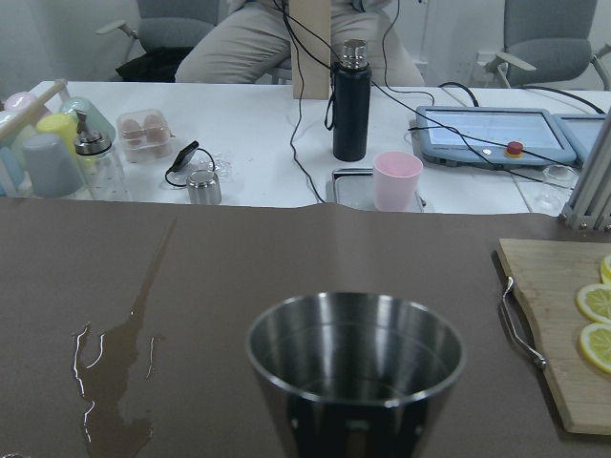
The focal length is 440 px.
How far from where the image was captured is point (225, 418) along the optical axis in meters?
0.396

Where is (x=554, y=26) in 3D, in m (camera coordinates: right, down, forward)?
(1.044, -0.865, 1.858)

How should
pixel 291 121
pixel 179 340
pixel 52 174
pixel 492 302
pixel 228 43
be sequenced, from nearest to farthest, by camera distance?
pixel 179 340 → pixel 492 302 → pixel 52 174 → pixel 291 121 → pixel 228 43

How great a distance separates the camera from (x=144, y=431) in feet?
1.266

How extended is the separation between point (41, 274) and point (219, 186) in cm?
33.9

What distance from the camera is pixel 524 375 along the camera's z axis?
16.77 inches

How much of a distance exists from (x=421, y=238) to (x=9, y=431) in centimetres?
48.3

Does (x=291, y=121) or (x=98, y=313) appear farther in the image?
(x=291, y=121)

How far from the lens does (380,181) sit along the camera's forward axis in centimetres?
67.7

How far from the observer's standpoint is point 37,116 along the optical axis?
2.418ft

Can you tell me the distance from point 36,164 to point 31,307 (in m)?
0.268

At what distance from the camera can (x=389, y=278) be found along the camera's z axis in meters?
0.524

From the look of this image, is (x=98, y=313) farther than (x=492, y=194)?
No

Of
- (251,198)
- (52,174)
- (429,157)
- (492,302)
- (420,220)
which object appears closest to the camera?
(492,302)

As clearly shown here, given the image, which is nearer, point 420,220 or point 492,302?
point 492,302

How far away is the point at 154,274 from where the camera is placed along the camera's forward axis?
531 mm

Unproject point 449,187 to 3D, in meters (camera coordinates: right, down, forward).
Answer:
(0.273, -0.084, 0.849)

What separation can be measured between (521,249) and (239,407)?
373mm

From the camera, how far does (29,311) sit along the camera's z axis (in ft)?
1.604

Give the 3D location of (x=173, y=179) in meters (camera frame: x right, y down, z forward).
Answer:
(-0.256, -0.100, 0.858)

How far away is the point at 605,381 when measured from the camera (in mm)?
401

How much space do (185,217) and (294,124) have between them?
0.510 metres

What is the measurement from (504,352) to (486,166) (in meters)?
0.529
